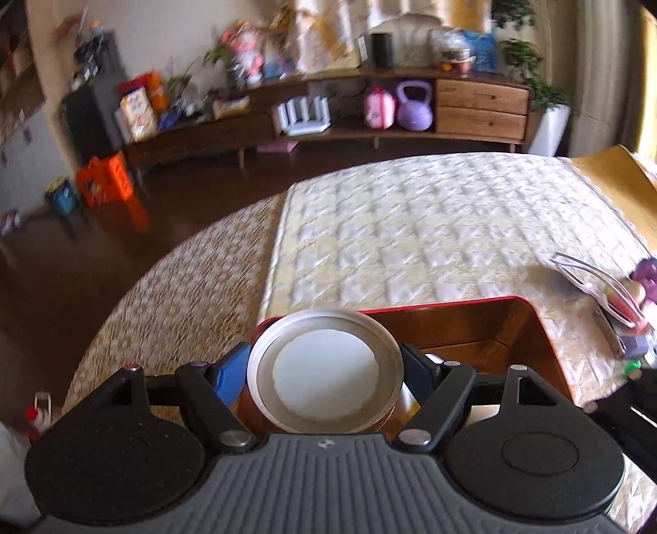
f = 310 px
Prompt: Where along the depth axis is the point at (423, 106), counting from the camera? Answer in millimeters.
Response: around 1307 millimeters

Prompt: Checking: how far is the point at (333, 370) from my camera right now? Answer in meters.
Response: around 0.130 meters

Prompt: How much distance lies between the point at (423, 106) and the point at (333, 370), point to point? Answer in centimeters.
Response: around 154.4 centimeters

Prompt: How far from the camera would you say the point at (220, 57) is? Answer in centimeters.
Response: around 136.2 centimeters

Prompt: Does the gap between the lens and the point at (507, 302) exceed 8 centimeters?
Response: yes

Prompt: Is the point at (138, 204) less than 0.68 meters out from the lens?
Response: no

